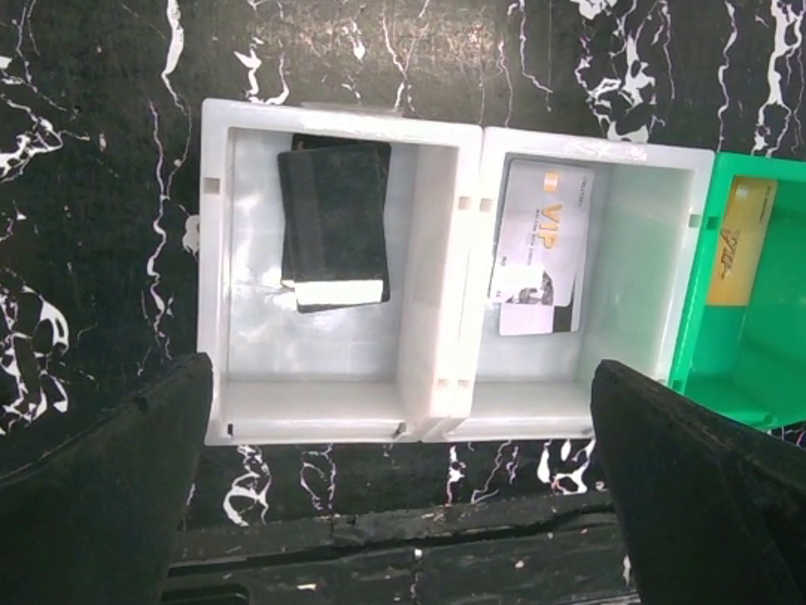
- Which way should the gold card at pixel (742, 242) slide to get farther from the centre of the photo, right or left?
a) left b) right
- b
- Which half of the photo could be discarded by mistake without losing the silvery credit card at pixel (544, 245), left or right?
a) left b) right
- a
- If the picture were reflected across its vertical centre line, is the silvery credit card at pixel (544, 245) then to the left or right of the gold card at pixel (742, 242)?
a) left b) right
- b
